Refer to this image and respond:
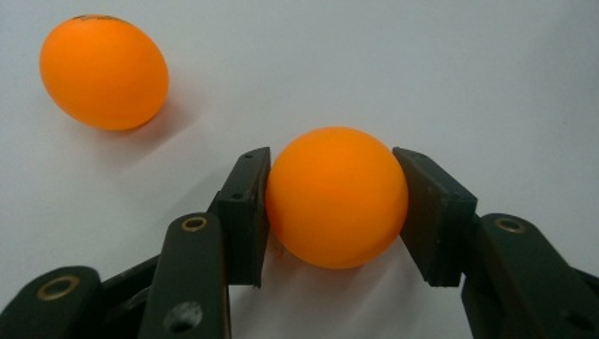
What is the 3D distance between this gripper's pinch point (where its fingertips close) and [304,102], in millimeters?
42

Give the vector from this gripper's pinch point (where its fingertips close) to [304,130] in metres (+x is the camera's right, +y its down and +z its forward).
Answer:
(-0.008, -0.018, 0.018)

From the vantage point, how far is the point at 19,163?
4.58 inches

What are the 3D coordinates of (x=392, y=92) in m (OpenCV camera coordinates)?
(0.043, -0.036, 0.143)

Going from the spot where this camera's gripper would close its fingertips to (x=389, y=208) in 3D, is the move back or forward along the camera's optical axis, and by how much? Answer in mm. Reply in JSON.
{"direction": "back", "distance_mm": 37}

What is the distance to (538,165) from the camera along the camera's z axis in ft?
0.42

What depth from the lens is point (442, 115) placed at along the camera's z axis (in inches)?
5.42

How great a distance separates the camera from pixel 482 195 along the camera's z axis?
0.12 m

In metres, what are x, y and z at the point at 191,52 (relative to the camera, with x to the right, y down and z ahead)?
(-0.053, -0.057, 0.149)

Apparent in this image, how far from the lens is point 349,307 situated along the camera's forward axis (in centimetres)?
9.7

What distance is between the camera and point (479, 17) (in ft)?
0.57

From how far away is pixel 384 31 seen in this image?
164 mm

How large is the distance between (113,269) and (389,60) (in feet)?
0.48

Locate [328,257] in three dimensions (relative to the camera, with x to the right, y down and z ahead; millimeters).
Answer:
(7, 21, 74)

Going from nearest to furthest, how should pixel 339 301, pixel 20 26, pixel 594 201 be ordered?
pixel 339 301 < pixel 594 201 < pixel 20 26

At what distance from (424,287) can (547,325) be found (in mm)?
58

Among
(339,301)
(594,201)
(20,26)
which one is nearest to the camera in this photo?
(339,301)

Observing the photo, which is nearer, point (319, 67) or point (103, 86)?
point (103, 86)

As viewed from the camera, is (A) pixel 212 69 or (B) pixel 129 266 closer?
(B) pixel 129 266

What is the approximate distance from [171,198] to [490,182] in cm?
12.4

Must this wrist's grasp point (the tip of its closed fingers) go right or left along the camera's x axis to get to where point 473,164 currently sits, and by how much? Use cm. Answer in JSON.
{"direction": "right", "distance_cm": 6.2}

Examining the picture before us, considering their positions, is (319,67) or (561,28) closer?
(319,67)

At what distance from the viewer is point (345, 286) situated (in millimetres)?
100

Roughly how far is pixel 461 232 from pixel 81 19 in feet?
0.43

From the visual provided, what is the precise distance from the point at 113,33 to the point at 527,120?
0.561ft

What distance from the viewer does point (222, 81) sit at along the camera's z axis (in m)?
0.14
